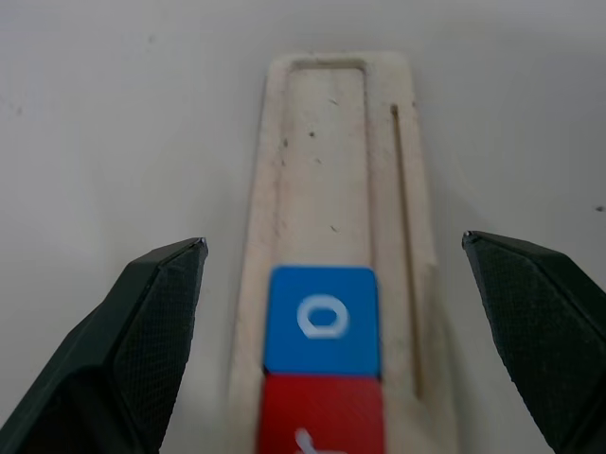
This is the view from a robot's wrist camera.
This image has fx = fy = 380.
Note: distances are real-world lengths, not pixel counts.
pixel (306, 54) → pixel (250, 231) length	91 mm.
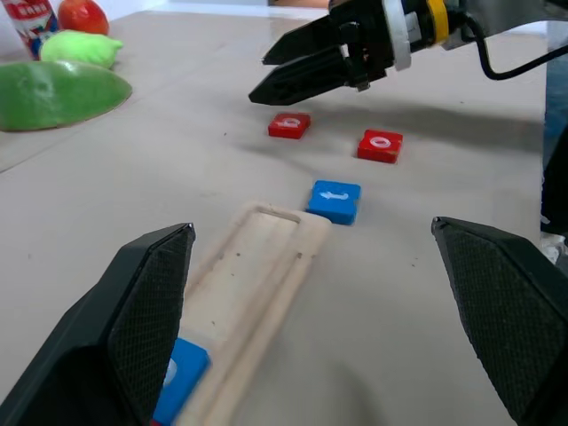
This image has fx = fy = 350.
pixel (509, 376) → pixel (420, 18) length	255 mm.
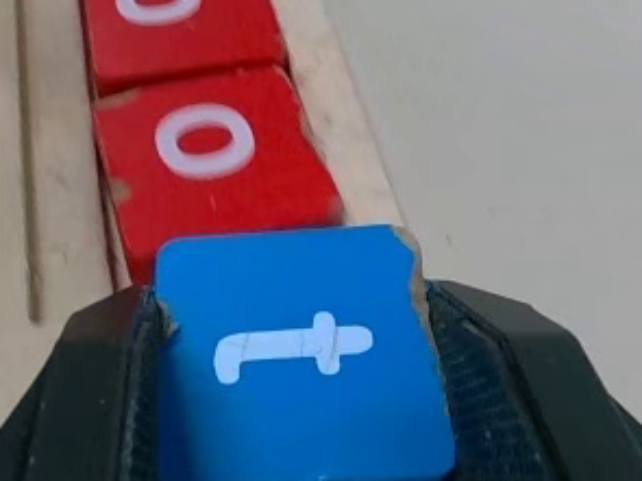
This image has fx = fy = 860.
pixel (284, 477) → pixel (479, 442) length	19 mm.
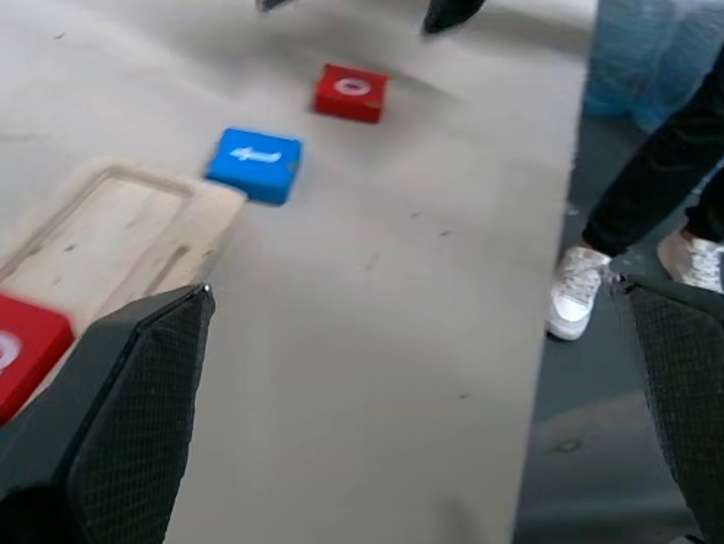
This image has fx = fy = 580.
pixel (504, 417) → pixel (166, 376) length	108 mm.
